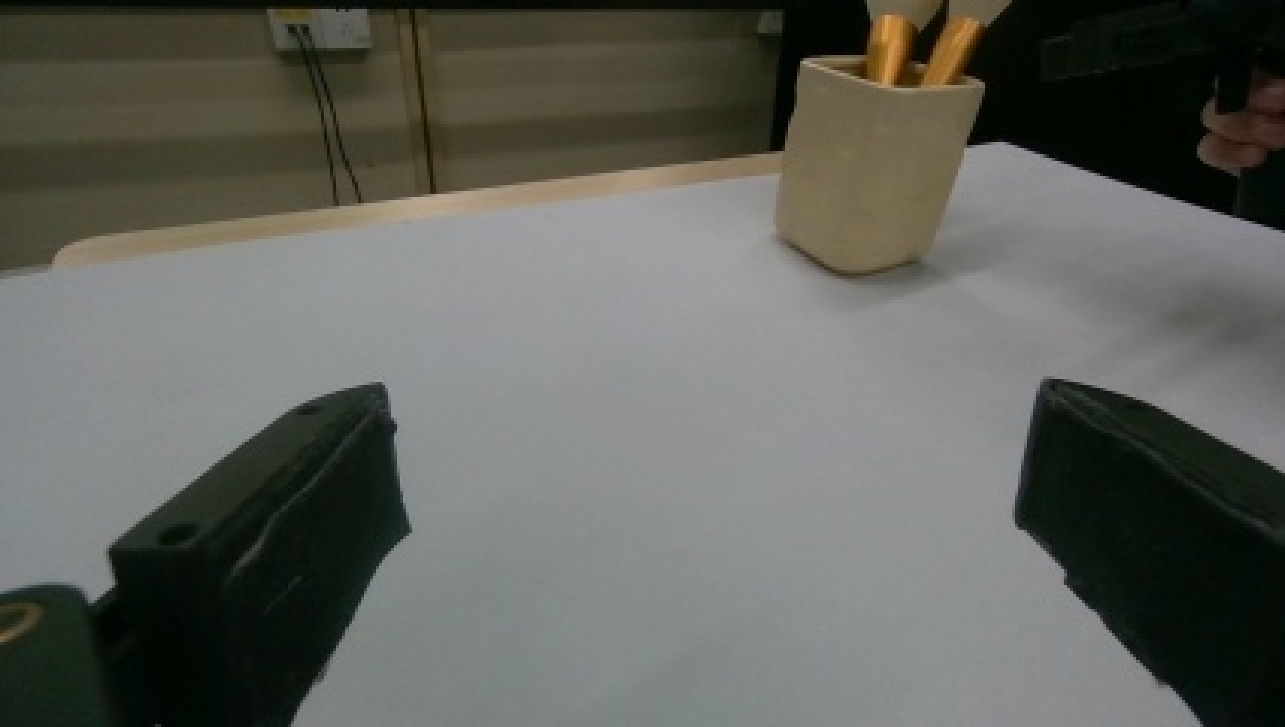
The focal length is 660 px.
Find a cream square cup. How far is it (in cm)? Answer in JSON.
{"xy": [877, 137], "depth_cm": 34.2}
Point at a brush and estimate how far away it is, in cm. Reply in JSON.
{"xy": [886, 65], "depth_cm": 38.0}
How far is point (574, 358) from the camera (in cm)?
30.4
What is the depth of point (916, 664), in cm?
18.9
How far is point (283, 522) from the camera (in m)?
0.065
